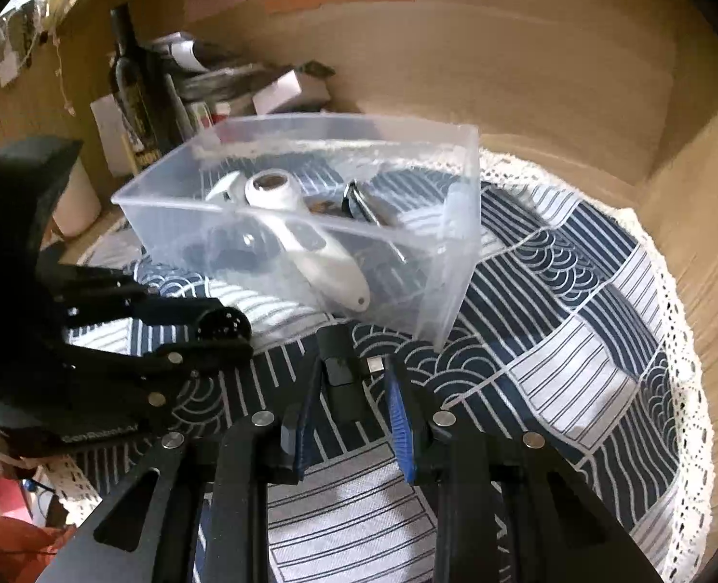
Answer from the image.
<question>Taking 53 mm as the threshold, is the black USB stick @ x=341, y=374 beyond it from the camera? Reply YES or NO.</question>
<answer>YES</answer>
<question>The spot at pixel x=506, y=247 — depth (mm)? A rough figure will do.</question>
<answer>214</answer>
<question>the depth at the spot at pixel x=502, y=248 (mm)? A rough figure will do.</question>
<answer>213</answer>
